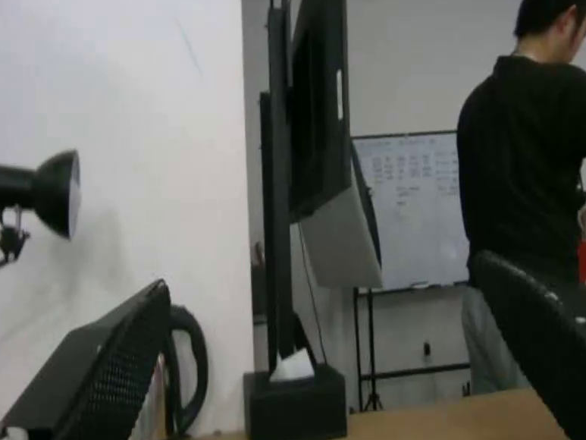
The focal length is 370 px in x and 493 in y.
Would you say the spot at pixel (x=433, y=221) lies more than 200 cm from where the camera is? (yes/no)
yes

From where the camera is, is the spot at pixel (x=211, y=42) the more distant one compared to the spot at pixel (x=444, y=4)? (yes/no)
no

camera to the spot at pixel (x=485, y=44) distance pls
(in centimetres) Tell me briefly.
Somewhere near 283.8 cm.

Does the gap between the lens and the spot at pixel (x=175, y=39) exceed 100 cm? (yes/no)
no

